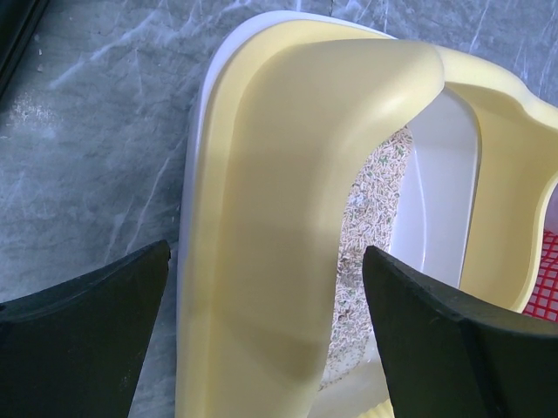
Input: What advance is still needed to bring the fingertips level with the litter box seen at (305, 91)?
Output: ~44 millimetres
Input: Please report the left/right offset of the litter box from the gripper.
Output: right: 17 millimetres
